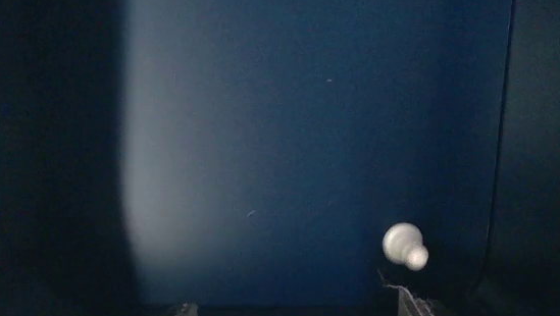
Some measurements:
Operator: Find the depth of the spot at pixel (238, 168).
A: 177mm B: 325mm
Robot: A
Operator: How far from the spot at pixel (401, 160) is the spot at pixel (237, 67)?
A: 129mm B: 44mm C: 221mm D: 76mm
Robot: D
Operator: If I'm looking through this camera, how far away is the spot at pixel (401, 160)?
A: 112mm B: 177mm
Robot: B
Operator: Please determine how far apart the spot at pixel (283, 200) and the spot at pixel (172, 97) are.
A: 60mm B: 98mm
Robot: A
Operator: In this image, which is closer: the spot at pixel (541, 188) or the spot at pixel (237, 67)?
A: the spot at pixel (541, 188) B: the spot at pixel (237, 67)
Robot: A
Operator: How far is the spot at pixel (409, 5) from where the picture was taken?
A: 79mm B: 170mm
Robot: B
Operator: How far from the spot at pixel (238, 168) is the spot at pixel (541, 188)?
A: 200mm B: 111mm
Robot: B
